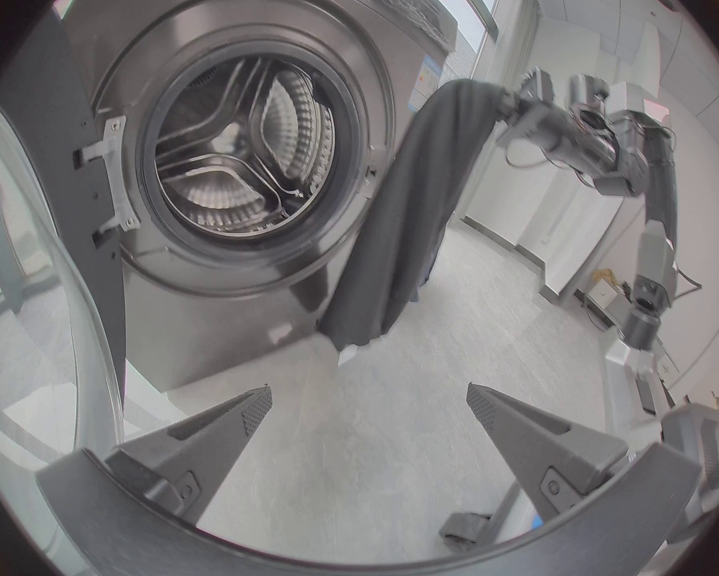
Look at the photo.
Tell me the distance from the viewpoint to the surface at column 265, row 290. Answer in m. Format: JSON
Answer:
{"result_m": 0.373}
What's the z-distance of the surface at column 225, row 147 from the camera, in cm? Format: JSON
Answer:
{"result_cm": 37.4}
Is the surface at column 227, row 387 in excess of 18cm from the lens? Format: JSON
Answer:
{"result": true}
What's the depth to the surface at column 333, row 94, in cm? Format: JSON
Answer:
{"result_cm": 22.8}
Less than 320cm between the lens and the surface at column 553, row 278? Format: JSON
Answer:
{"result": true}
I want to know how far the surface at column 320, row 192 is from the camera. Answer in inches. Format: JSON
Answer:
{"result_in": 15.0}
